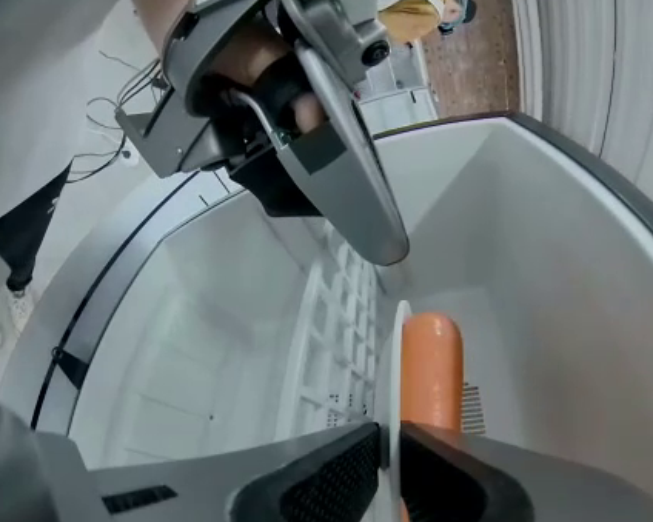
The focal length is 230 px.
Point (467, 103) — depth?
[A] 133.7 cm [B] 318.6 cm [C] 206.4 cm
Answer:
C
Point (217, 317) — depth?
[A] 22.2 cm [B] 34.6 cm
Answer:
B
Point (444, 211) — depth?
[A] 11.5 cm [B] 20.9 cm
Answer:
B
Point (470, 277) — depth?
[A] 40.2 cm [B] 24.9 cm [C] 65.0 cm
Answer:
B
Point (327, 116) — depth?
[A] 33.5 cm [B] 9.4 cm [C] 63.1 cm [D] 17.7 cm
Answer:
B
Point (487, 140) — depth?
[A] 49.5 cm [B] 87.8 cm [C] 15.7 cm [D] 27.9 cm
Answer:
C
